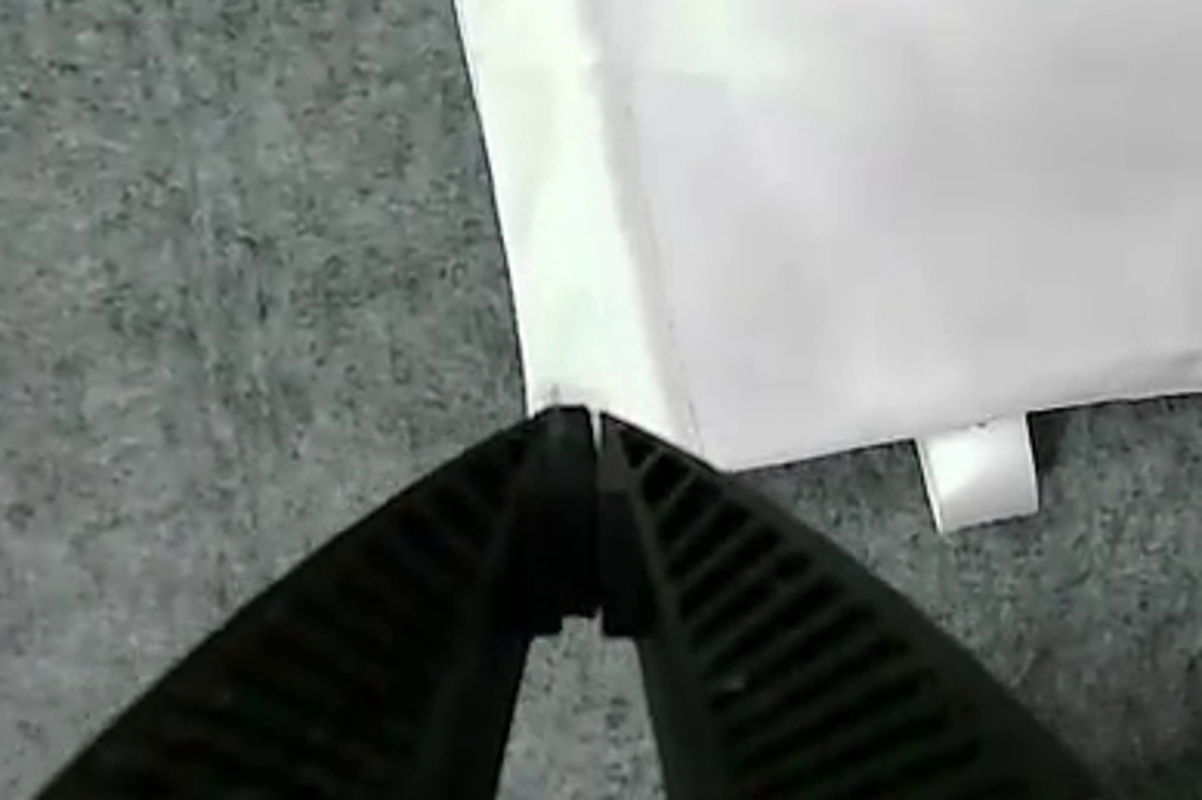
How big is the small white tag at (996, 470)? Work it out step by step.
Physical span ≈ 1.5 cm
Endpoints: (924, 486), (1036, 462)
Apparent span = sqrt((1036 - 924)^2 + (486 - 462)^2) = 115 px
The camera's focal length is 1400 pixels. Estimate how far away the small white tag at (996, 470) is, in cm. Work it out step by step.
Depth = focal length * physical span / apparent span = 1400 * 1.5 / 115 = 18.3 cm
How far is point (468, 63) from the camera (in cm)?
20.1
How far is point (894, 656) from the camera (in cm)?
9.8
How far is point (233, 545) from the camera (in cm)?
20.9
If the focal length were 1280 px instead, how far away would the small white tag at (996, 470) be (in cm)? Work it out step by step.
Depth = focal length * physical span / apparent span = 1280 * 1.5 / 115 = 16.7 cm
